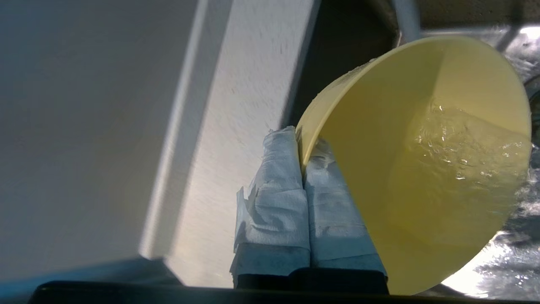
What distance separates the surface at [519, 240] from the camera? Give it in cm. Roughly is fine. approx. 36 cm
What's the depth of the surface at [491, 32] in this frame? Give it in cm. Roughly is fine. approx. 39 cm
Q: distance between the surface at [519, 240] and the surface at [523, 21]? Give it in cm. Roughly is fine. approx. 30 cm
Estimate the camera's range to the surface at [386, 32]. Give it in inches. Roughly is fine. approx. 18 in
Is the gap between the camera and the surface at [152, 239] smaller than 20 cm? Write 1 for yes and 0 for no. 0
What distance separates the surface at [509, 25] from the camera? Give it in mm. approx. 373 mm
